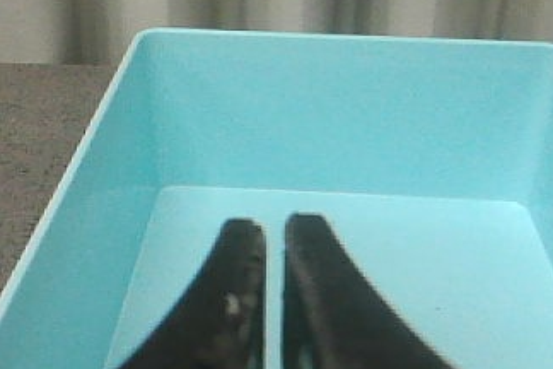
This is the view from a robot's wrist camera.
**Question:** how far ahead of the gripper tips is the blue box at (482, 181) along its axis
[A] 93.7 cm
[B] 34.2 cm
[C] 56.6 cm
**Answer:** B

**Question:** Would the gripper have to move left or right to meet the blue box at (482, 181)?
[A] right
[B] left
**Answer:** A

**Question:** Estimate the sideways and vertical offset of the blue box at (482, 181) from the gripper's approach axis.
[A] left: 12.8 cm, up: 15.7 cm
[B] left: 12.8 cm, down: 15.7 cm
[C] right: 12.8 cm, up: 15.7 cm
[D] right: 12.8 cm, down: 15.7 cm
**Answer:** D

